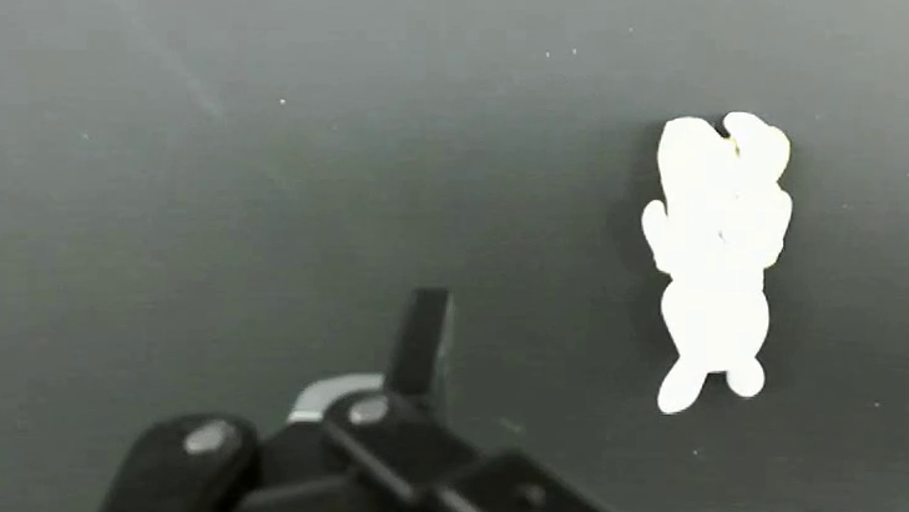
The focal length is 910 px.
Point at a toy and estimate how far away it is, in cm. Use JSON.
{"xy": [717, 250], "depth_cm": 29.3}
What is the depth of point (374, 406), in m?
0.12
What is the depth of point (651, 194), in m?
0.31
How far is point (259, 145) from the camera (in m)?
0.32
